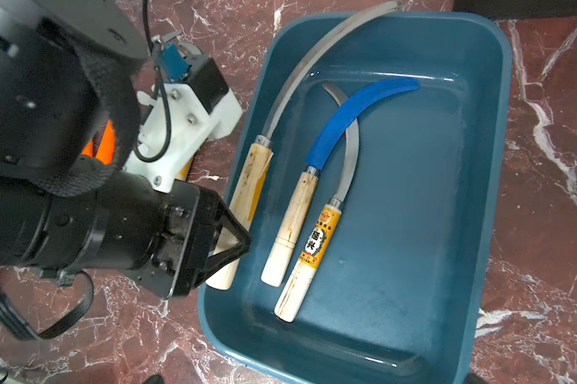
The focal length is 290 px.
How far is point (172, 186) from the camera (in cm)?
18.6
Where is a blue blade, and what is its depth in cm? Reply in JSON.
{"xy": [400, 84], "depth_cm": 35.5}
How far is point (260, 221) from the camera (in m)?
0.358
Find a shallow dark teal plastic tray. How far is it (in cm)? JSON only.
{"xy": [374, 346], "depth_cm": 30.7}
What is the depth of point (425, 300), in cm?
30.4
